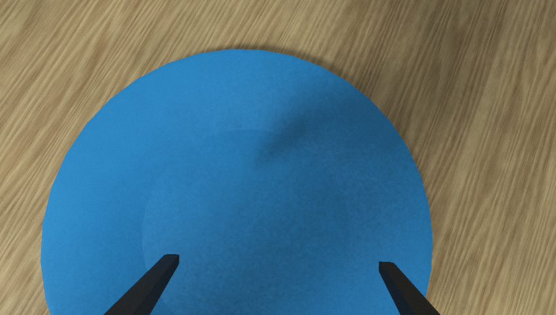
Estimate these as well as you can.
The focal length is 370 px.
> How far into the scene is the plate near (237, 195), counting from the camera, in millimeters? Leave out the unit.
243
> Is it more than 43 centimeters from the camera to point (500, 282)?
No
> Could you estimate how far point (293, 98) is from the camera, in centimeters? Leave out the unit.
25.2
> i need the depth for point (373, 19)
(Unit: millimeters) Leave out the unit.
287
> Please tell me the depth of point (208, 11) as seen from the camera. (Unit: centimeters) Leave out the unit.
26.7
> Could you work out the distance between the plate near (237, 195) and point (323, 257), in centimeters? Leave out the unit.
7.1
